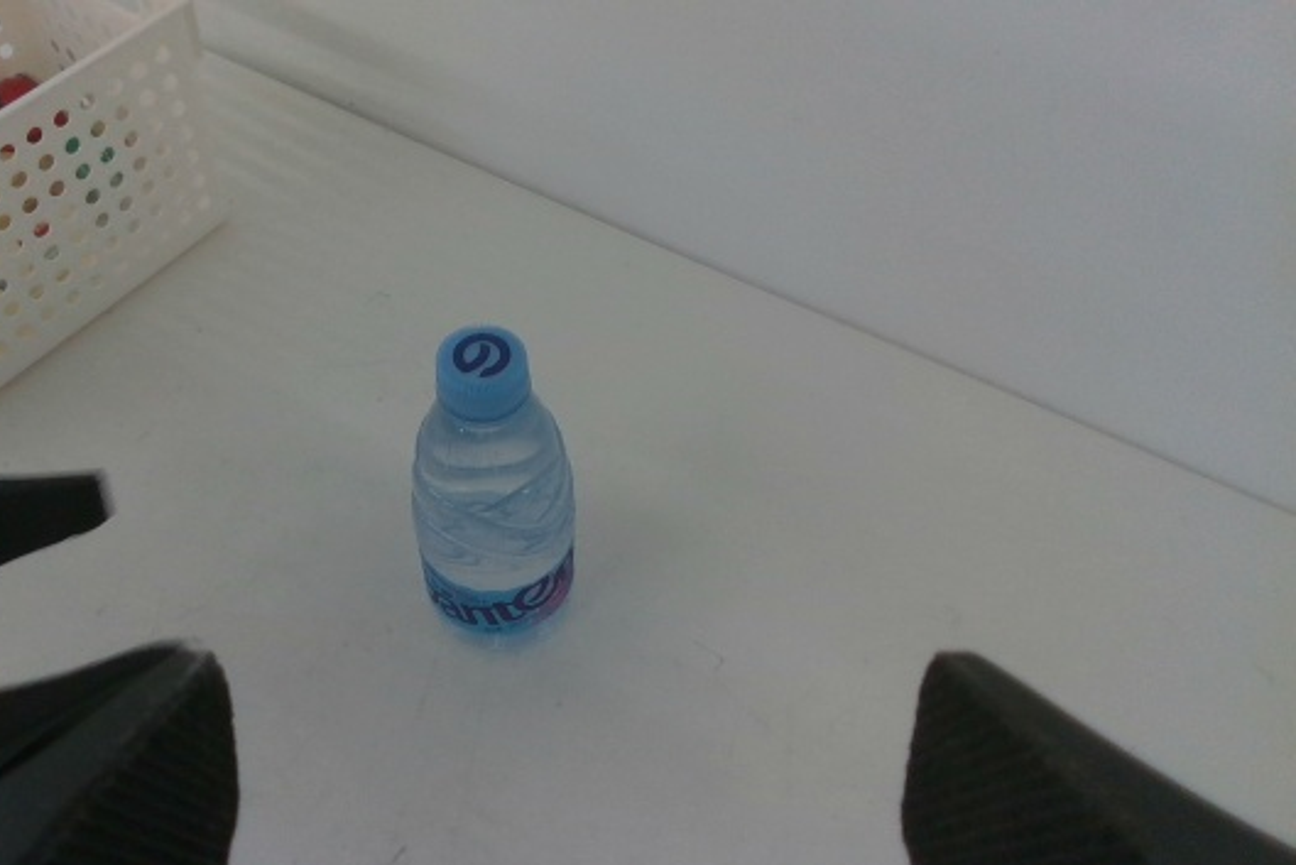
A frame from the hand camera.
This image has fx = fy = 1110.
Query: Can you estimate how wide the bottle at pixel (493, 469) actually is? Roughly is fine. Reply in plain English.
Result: Probably around 6 cm.
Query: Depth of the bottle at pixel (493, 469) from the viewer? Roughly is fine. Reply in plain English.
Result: Maybe 40 cm.
